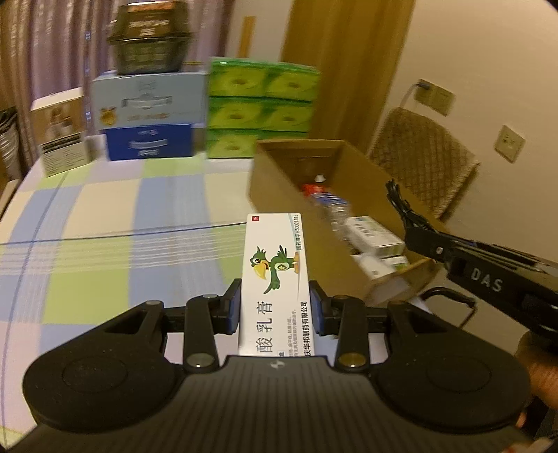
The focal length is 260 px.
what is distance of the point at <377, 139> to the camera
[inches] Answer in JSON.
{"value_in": 37.6}

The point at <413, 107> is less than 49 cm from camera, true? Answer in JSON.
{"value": false}

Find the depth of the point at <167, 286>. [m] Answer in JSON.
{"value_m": 0.345}

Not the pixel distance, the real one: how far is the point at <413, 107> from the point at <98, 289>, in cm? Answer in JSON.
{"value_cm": 109.3}

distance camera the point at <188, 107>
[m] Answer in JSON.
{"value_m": 0.537}

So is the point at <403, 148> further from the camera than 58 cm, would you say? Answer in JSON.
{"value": true}

